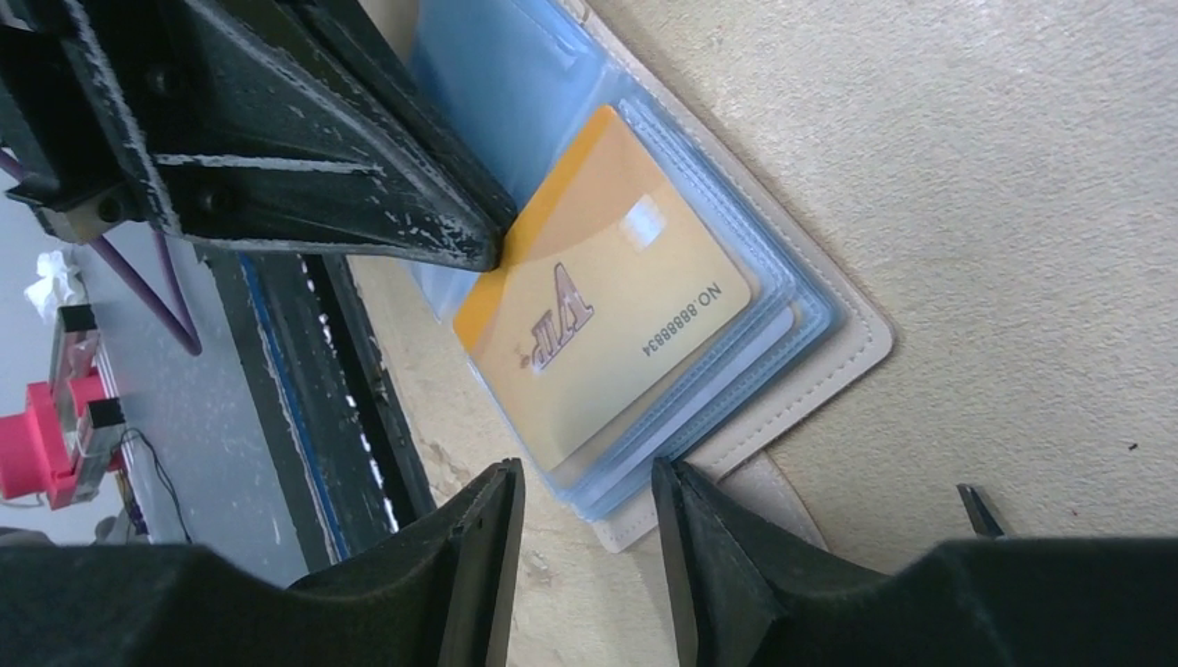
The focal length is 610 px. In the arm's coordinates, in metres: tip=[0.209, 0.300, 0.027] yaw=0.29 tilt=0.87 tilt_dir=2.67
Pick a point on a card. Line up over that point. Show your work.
Card: pixel (616, 288)
Going straight down, the gripper lands at: (605, 442)
Gap right in the picture ~ 0.003 m
Gap up in the picture ~ 0.039 m
Picture right, in the arm's axes = (cos(yaw), sin(yaw)) = (cos(0.29), sin(0.29)) = (0.958, 0.286)
Picture up, in the arm's axes = (-sin(yaw), cos(yaw)) = (-0.286, 0.958)
Move = gap right * picture right + gap up * picture up = 0.003 * (0.958, 0.286) + 0.039 * (-0.286, 0.958) = (-0.008, 0.038) m
Target = tip + move = (0.209, 0.300) + (-0.008, 0.038) = (0.201, 0.338) m
Length of the move = sqrt((-0.008)**2 + 0.038**2) = 0.039 m
Lined up already (within 0.02 m)? 0.039 >= 0.02, so no
